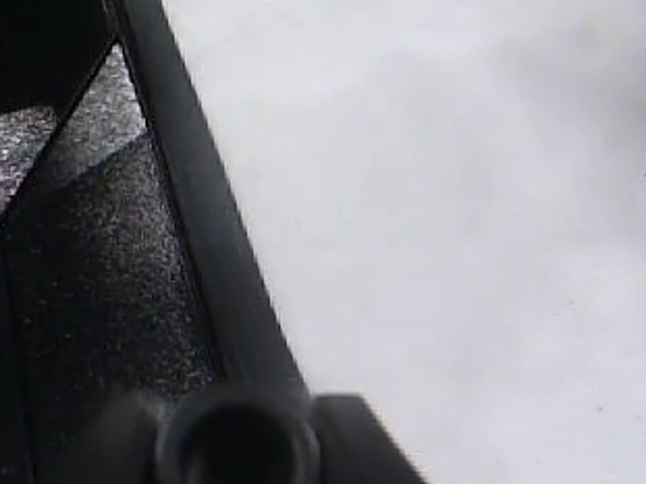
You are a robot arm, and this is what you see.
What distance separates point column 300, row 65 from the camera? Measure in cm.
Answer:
35.7 cm
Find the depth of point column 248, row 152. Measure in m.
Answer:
0.347 m
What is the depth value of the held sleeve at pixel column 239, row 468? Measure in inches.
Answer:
4.3 in
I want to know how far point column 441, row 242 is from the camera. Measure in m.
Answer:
0.313 m
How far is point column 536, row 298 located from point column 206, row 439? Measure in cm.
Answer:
20.5 cm
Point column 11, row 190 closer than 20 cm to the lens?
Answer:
no
